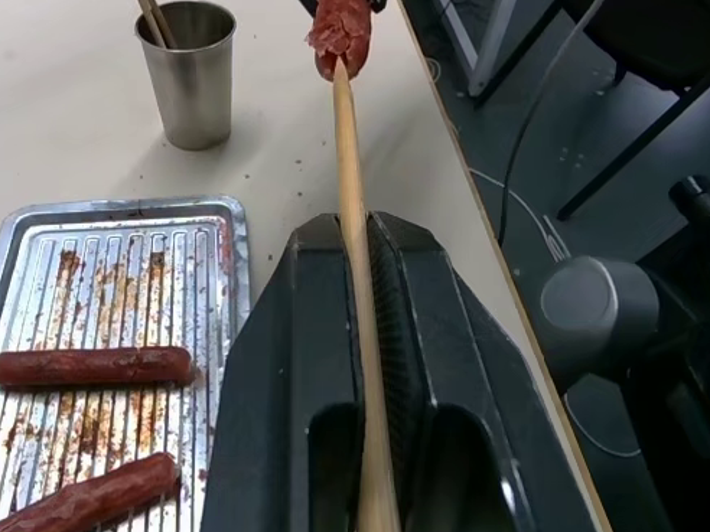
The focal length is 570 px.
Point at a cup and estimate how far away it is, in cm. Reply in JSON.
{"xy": [192, 74], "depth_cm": 33.8}
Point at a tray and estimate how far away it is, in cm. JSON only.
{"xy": [106, 273], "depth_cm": 30.8}
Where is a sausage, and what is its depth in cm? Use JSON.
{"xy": [126, 365], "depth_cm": 25.6}
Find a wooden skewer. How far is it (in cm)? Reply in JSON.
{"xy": [378, 516], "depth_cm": 6.4}
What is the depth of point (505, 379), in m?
0.06
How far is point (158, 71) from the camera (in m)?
0.34
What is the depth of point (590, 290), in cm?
43.8
